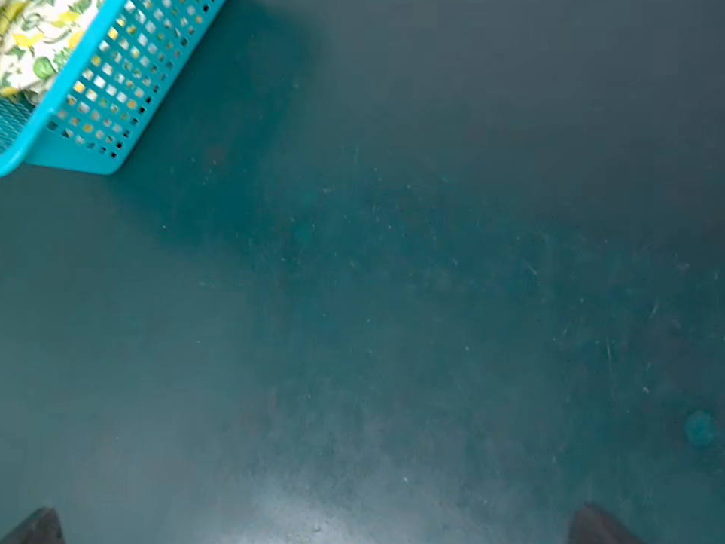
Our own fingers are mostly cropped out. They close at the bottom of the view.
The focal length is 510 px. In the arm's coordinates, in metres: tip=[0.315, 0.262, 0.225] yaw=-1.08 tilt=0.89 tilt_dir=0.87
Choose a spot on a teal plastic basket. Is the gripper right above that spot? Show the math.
Teal plastic basket: at (133, 68)
Going straight down, the gripper lands at: (469, 471)
Gap right in the image ≈ -0.208 m
Gap up in the image ≈ 0.266 m
Image right, in the arm's axes = (cos(yaw), sin(yaw)) = (cos(-1.08), sin(-1.08)) = (0.471, -0.882)
Image up, in the arm's axes = (-sin(yaw), cos(yaw)) = (0.882, 0.471)
Move = gap right × image right + gap up × image up = -0.208 × (0.471, -0.882) + 0.266 × (0.882, 0.471) = (0.137, 0.309) m
Goal = tip + move = (0.315, 0.262) + (0.137, 0.309) = (0.452, 0.571) m
Distance to move = √(0.137² + 0.309²) = 0.338 m
Lined up (within 0.02 m)? 0.338 ≥ 0.02, so no
